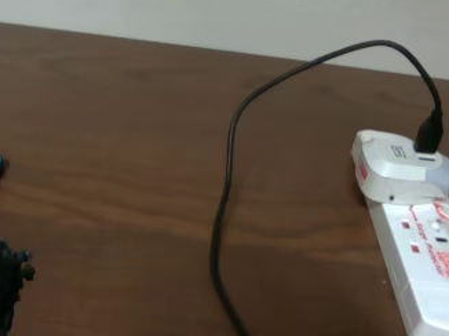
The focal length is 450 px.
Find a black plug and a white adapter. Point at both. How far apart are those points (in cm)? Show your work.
Black plug: at (430, 132), depth ≈ 34.0 cm
White adapter: at (405, 178), depth ≈ 33.3 cm
Difference in the image plane ≈ 4.0 cm
Depth difference = 34.0 - 33.3 = 0.7 cm
Straight-line distance = sqrt(difference in the image plane^2 + depth difference^2) = sqrt(4.0^2 + 0.7^2) = 4.1 cm
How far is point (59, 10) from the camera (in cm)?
61.4
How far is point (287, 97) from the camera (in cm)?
53.0
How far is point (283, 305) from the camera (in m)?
0.286
